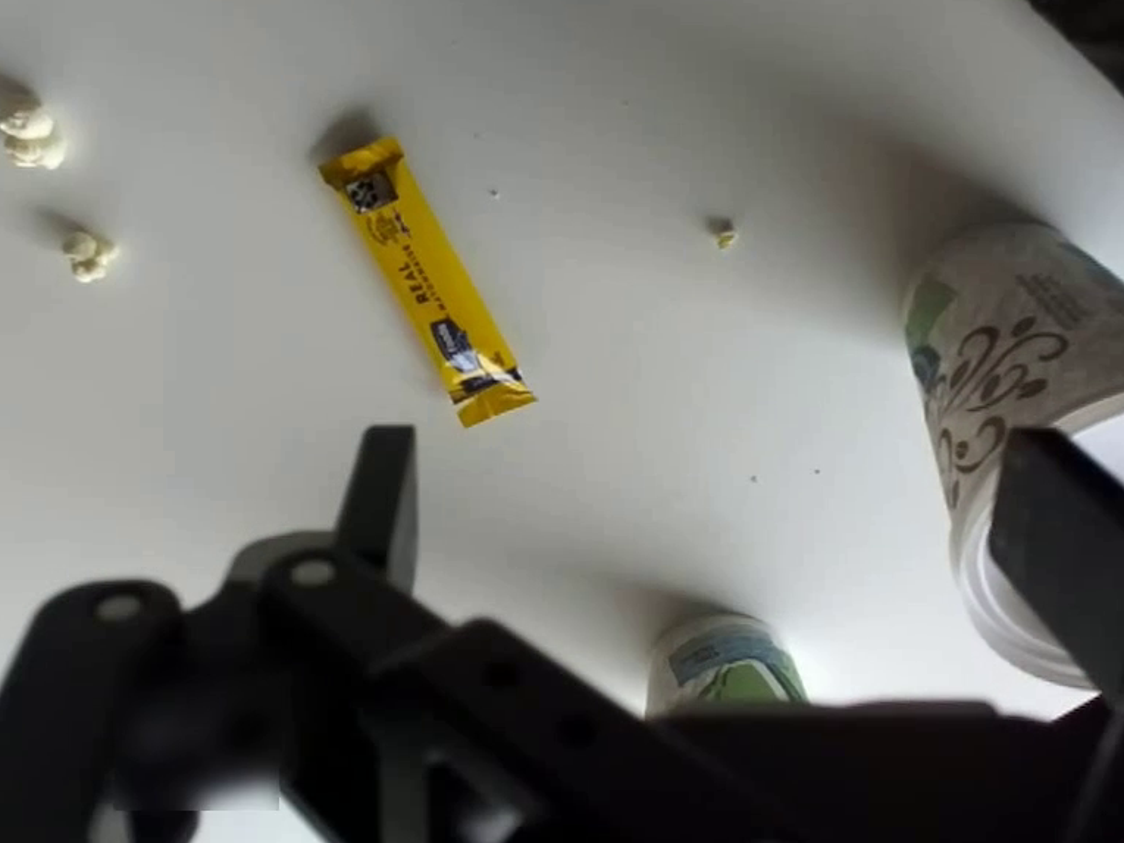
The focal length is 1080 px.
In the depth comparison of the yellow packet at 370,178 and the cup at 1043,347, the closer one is the cup.
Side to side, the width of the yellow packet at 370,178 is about 2.4cm.
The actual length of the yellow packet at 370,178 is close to 10.3cm.
